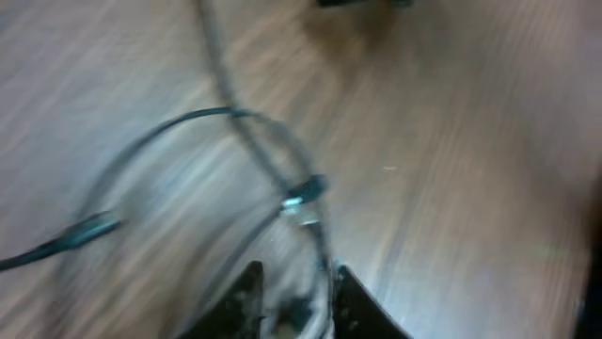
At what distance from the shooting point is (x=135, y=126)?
17.9cm

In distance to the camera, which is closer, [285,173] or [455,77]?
[285,173]

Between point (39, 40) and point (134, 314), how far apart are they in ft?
0.527

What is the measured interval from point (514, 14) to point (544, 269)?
0.818 feet

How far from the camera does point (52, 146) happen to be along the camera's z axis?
6.46 inches

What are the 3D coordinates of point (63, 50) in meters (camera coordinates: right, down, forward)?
(-0.137, -0.068, 0.173)

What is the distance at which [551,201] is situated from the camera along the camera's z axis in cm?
28.2

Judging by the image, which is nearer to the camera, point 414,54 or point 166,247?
point 166,247

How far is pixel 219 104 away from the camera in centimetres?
19.7

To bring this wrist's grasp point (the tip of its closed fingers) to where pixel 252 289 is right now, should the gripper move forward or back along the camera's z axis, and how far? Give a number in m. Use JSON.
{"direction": "back", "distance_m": 0.021}

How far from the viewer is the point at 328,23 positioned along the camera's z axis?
0.235 m

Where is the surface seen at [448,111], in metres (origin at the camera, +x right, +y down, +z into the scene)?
(0.124, -0.050, 0.259)

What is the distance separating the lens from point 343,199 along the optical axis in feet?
0.705

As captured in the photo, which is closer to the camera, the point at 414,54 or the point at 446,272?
the point at 446,272

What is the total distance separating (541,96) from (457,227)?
0.573ft

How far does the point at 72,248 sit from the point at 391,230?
0.197 metres

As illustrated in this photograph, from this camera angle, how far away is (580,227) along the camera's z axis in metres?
0.289

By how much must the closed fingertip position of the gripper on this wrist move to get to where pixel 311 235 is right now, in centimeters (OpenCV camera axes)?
(0.7, 1.0, 10.8)

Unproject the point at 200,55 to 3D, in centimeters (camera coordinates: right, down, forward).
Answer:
(-6.6, -7.5, 19.8)

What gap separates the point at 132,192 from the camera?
17.3cm

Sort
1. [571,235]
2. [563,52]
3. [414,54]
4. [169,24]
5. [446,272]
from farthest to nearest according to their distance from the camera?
1. [563,52]
2. [571,235]
3. [414,54]
4. [446,272]
5. [169,24]

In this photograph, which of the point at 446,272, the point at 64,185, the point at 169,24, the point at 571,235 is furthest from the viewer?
the point at 571,235

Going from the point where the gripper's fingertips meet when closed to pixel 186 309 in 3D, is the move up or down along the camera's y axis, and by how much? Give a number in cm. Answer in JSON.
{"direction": "down", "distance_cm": 4.5}

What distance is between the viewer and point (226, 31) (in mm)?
207

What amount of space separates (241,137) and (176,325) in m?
0.116

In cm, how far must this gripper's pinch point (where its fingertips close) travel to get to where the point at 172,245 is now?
10.9

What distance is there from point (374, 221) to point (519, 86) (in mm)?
211
